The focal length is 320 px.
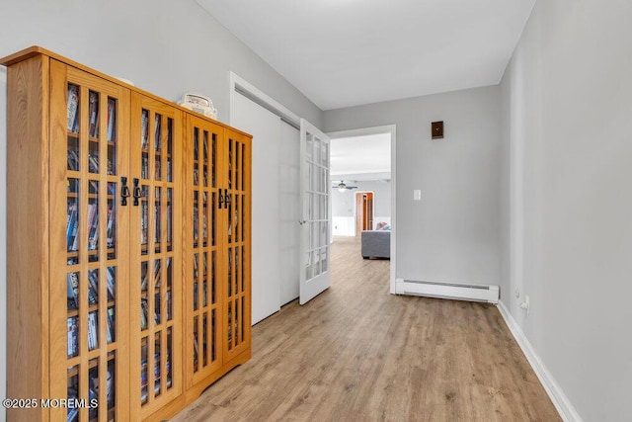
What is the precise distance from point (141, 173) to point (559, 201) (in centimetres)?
208

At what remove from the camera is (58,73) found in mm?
1069

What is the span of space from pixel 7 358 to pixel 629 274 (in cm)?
226

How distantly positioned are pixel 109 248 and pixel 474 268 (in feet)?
11.6

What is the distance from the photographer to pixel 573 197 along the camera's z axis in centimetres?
152

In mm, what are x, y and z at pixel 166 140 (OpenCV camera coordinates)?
(-714, -335, 1506)

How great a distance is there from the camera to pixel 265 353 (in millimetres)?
2260

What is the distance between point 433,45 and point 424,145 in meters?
1.30

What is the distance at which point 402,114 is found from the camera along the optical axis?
3.90 metres

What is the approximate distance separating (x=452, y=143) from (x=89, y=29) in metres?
3.44

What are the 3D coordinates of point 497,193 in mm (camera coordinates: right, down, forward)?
(2000, -196, 3482)

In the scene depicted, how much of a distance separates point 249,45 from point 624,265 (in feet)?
9.17

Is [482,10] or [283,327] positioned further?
[283,327]

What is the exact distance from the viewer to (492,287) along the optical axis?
3.46 metres

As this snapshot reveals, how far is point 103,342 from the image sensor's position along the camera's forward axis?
121 centimetres

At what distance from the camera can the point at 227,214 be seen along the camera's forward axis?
1.94m

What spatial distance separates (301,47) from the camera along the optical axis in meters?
2.74

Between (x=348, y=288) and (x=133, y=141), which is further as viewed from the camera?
(x=348, y=288)

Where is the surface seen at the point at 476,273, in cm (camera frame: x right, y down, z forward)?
(181, 70, 356)

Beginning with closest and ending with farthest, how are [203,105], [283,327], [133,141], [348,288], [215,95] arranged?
[133,141] → [203,105] → [215,95] → [283,327] → [348,288]

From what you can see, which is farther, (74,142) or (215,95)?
(215,95)

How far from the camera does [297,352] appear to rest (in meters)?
2.28

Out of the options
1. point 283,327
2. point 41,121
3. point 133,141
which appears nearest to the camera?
point 41,121
